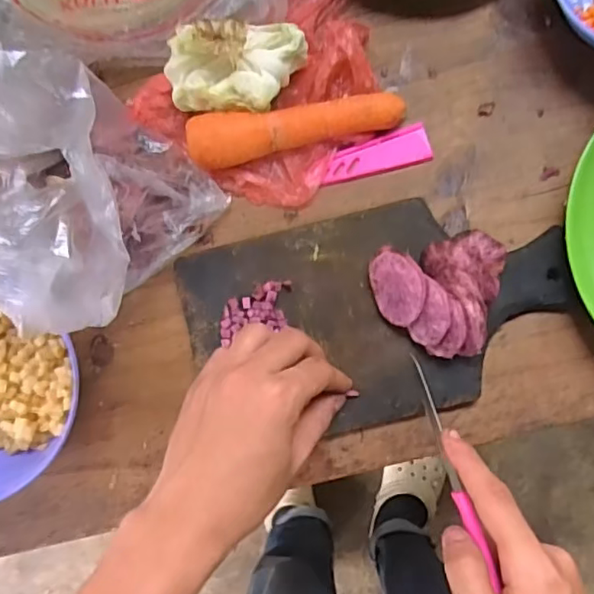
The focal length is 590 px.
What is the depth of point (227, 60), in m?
0.36
